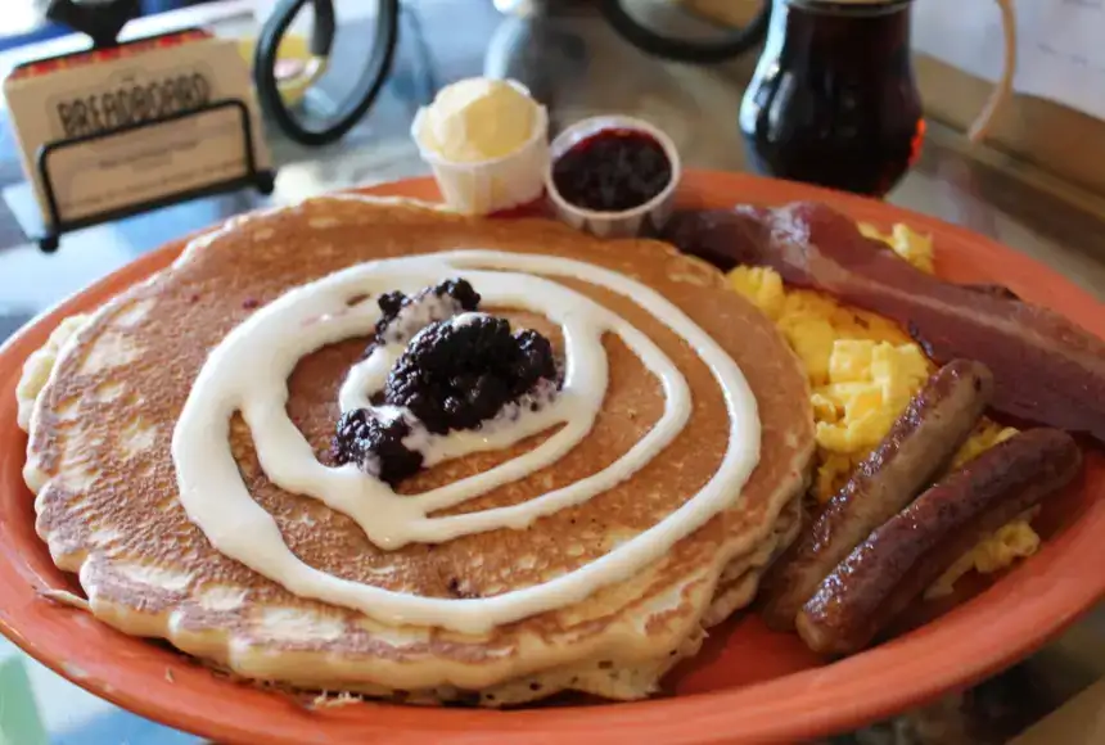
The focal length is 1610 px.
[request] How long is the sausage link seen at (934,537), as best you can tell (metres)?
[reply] approx. 0.093 m
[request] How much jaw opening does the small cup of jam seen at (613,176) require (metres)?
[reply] approx. 0.047 m
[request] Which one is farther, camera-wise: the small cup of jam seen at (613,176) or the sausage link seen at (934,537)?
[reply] the small cup of jam
